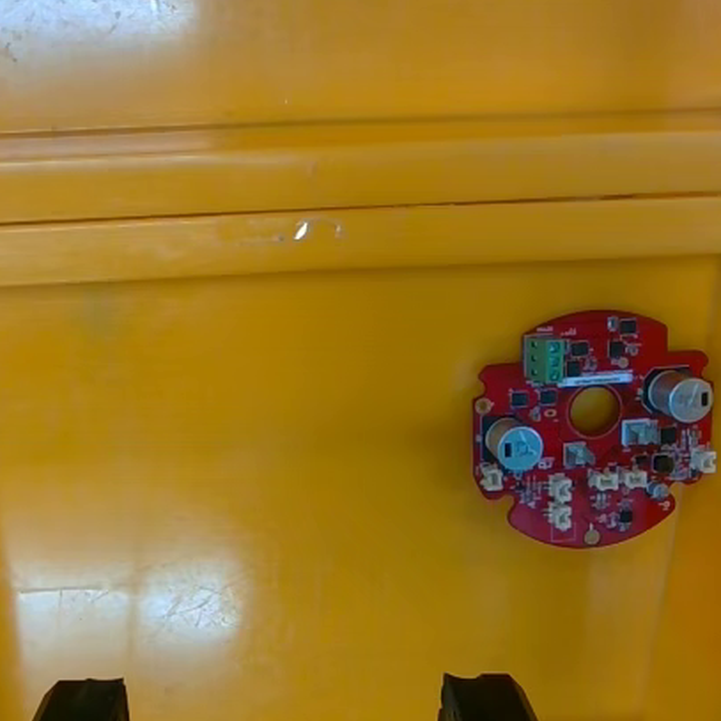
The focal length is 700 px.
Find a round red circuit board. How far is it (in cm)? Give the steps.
Pixel: (596, 427)
Edge pixels: (594, 310), (594, 546)
Size in the image = 546 - 310 = 236 px
True size ≈ 9.0 cm
Distance from the camera = focal length * true size / size in the image = 700 * 9.0 / 236 = 26.7 cm
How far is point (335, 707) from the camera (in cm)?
30.8
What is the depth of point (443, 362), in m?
0.255
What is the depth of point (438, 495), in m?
0.274
